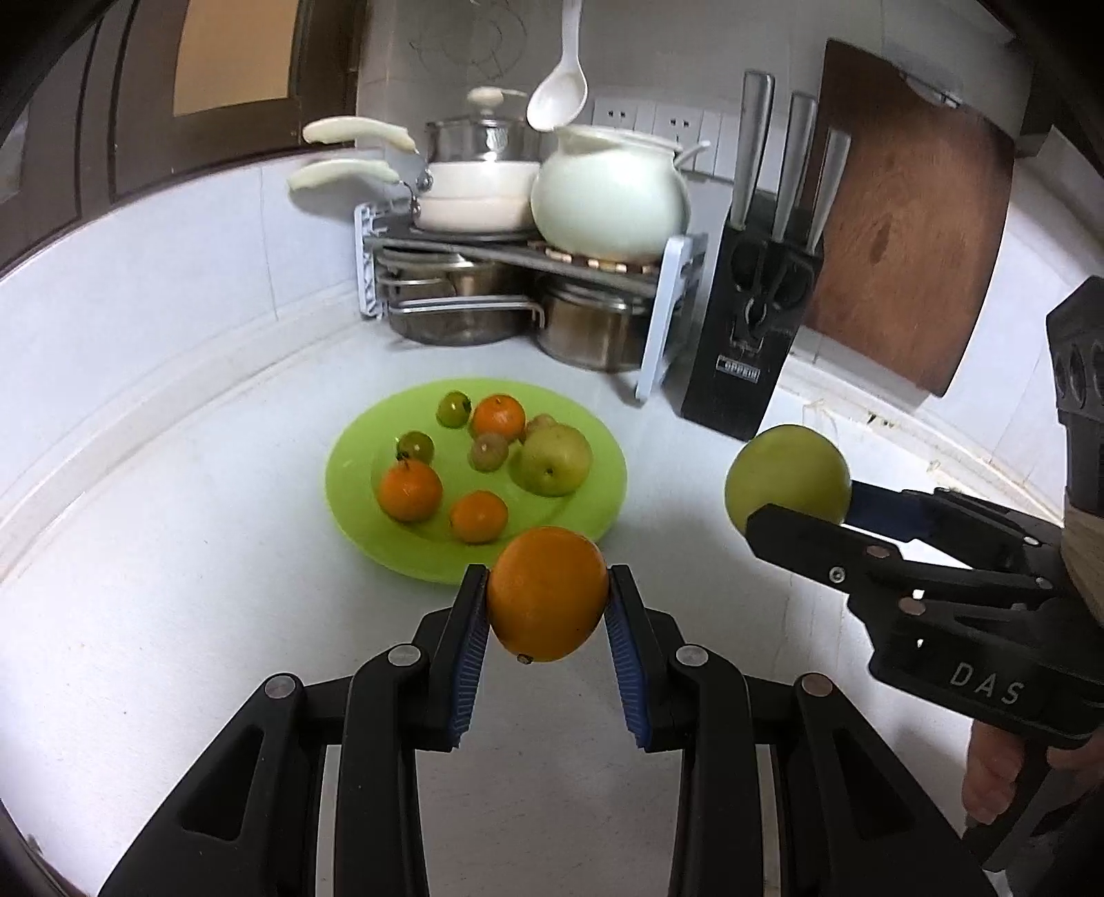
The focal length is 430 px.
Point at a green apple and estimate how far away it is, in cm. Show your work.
Location: (554, 459)
Edges: (537, 494), (571, 427)
Span in the image = √((571 − 537)² + (494 − 427)²) = 75 px
Actual span ≈ 5.1 cm
Depth = focal length × actual span / span in the image = 430 × 5.1 / 75 = 29.2 cm
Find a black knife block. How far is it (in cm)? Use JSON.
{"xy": [749, 332], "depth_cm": 33.5}
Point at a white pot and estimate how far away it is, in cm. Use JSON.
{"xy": [611, 201], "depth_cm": 30.6}
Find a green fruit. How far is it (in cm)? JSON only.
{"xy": [787, 477], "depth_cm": 12.6}
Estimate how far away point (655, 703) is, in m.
0.069
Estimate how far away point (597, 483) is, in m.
0.302
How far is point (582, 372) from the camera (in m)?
0.464
